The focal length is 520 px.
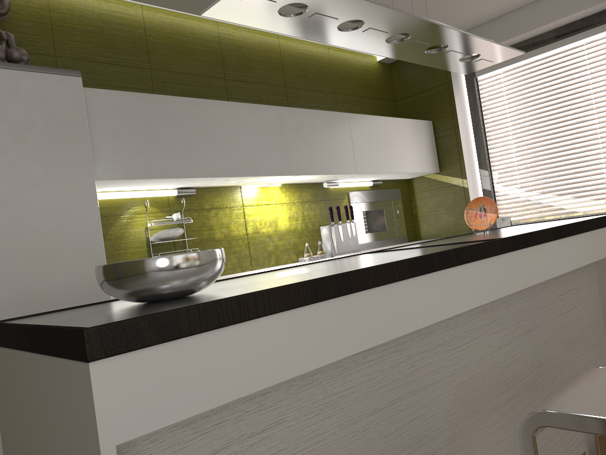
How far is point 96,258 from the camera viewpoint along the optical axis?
221 centimetres

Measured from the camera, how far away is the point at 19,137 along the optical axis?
2062 mm

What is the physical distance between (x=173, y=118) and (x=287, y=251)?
126 cm

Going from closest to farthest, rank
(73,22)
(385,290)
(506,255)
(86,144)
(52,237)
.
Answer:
(385,290), (506,255), (52,237), (86,144), (73,22)

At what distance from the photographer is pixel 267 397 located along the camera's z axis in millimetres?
1319

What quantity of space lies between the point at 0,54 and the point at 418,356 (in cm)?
209

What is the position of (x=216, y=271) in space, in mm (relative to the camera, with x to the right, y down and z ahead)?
(-207, 105, 1255)

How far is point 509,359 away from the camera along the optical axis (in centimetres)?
219

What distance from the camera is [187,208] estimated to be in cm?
307

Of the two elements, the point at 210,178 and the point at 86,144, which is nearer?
the point at 86,144

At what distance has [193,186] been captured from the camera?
305cm

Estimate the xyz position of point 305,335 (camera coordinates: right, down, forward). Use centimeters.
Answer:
(1, 24, 116)

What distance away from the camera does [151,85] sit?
3.01m

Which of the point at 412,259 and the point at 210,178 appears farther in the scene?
the point at 210,178

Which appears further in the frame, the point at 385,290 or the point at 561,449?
the point at 561,449

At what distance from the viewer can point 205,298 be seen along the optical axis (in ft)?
3.77

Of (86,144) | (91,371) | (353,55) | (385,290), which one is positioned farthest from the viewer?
(353,55)

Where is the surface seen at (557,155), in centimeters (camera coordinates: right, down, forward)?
(189, -53, 389)

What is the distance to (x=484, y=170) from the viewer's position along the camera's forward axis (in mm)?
4264

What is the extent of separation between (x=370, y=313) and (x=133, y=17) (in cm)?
246

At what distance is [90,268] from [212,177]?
2.83 ft

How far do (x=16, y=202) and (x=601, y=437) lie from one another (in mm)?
2982

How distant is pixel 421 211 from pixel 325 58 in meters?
1.53
